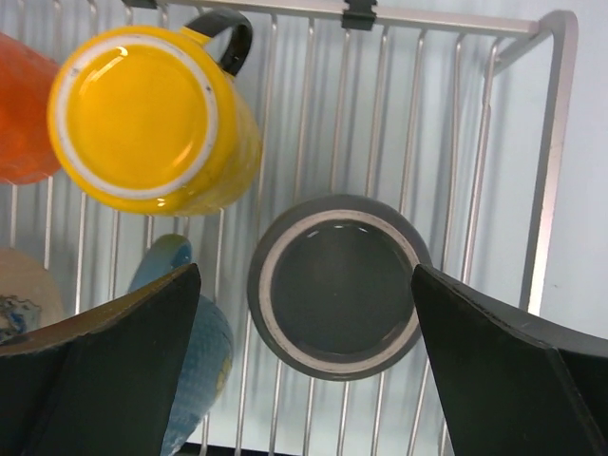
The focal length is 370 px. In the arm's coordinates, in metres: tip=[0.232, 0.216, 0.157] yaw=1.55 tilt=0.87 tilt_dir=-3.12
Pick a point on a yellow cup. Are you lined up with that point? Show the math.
Yellow cup: at (153, 128)
Going straight down, the gripper lands at: (306, 268)
Offset right in the image ≈ -0.065 m
Offset up in the image ≈ 0.061 m
Image right, in the arm's axes = (cos(yaw), sin(yaw)) = (cos(1.55), sin(1.55)) = (0.021, 1.000)
Image up, in the arm's axes = (-sin(yaw), cos(yaw)) = (-1.000, 0.021)
Move = offset right × image right + offset up × image up = -0.065 × (0.021, 1.000) + 0.061 × (-1.000, 0.021) = (-0.062, -0.064) m
New position = tip + move = (0.232, 0.216) + (-0.062, -0.064) = (0.170, 0.152) m
Distance to move = √((-0.062)² + (-0.064)²) = 0.089 m
Lined up (within 0.02 m)? 0.089 ≥ 0.02, so no
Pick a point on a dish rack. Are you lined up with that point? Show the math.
Dish rack: at (381, 113)
Going straight down, the gripper lands at: (306, 268)
Offset right in the image ≈ 0.049 m
Offset up in the image ≈ 0.101 m
Image right, in the arm's axes = (cos(yaw), sin(yaw)) = (cos(1.55), sin(1.55)) = (0.021, 1.000)
Image up, in the arm's axes = (-sin(yaw), cos(yaw)) = (-1.000, 0.021)
Move = offset right × image right + offset up × image up = 0.049 × (0.021, 1.000) + 0.101 × (-1.000, 0.021) = (-0.100, 0.051) m
New position = tip + move = (0.232, 0.216) + (-0.100, 0.051) = (0.132, 0.267) m
Distance to move = √((-0.100)² + 0.051²) = 0.112 m
Lined up (within 0.02 m)? 0.112 ≥ 0.02, so no
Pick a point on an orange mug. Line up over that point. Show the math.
Orange mug: at (28, 161)
Going straight down, the gripper lands at: (306, 268)
Offset right in the image ≈ -0.162 m
Offset up in the image ≈ 0.057 m
Image right, in the arm's axes = (cos(yaw), sin(yaw)) = (cos(1.55), sin(1.55)) = (0.021, 1.000)
Image up, in the arm's axes = (-sin(yaw), cos(yaw)) = (-1.000, 0.021)
Move = offset right × image right + offset up × image up = -0.162 × (0.021, 1.000) + 0.057 × (-1.000, 0.021) = (-0.060, -0.161) m
New position = tip + move = (0.232, 0.216) + (-0.060, -0.161) = (0.172, 0.055) m
Distance to move = √((-0.060)² + (-0.161)²) = 0.172 m
Lined up to begin with (within 0.02 m)? 0.172 ≥ 0.02, so no
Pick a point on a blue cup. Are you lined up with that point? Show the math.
Blue cup: at (207, 361)
Going straight down, the gripper lands at: (306, 268)
Offset right in the image ≈ -0.057 m
Offset up in the image ≈ -0.055 m
Image right, in the arm's axes = (cos(yaw), sin(yaw)) = (cos(1.55), sin(1.55)) = (0.021, 1.000)
Image up, in the arm's axes = (-sin(yaw), cos(yaw)) = (-1.000, 0.021)
Move = offset right × image right + offset up × image up = -0.057 × (0.021, 1.000) + (-0.055) × (-1.000, 0.021) = (0.054, -0.058) m
New position = tip + move = (0.232, 0.216) + (0.054, -0.058) = (0.286, 0.158) m
Distance to move = √(0.054² + (-0.058)²) = 0.079 m
Lined up (within 0.02 m)? 0.079 ≥ 0.02, so no
